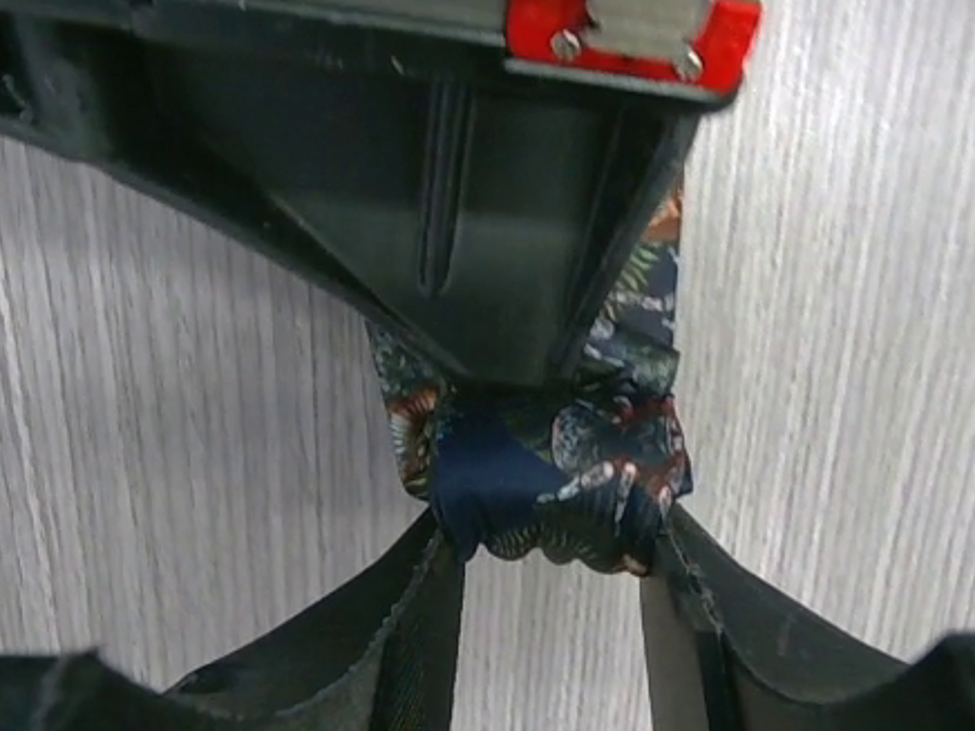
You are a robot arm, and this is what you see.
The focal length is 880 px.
gap between jaw tips and the small roll at (544, 475)? Give it in mm. -> 24
